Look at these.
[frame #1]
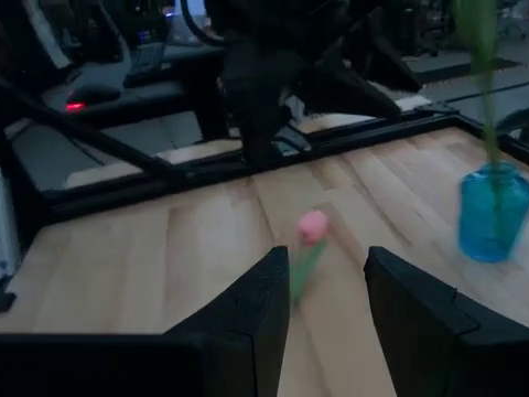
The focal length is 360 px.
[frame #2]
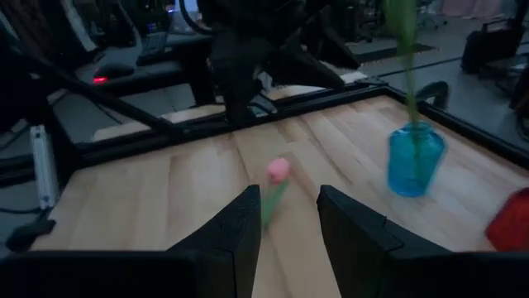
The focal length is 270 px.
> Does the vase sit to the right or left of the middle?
Right
